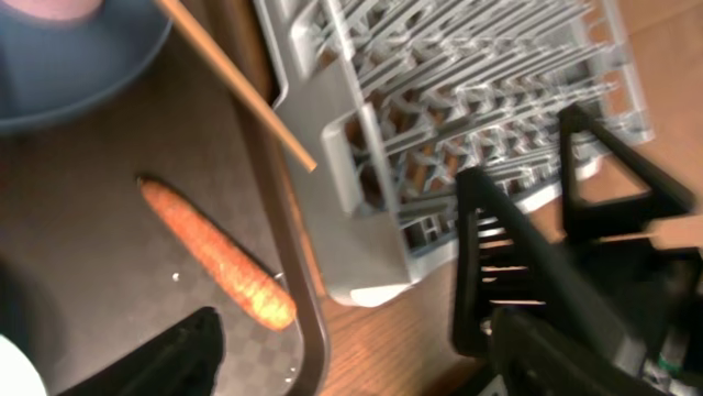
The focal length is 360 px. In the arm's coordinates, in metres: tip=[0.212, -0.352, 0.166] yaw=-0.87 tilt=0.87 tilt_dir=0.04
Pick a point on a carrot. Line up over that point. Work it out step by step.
Carrot: at (243, 279)
Spot straight below the gripper: (196, 289)
Error right in the picture ≈ 0.021 m
Error up in the picture ≈ 0.007 m
Picture right, in the arm's axes = (cos(yaw), sin(yaw)) = (cos(-0.87), sin(-0.87)) = (0.645, -0.764)
Picture up, in the arm's axes = (-sin(yaw), cos(yaw)) = (0.764, 0.645)
Move = error right × picture right + error up × picture up = 0.021 × (0.645, -0.764) + 0.007 × (0.764, 0.645) = (0.019, -0.012) m
Goal = tip + move = (0.212, -0.352) + (0.019, -0.012) = (0.231, -0.364) m
Length of the move = √(0.019² + (-0.012)²) = 0.022 m
Already lined up (within 0.02 m)? 0.022 ≥ 0.02, so no
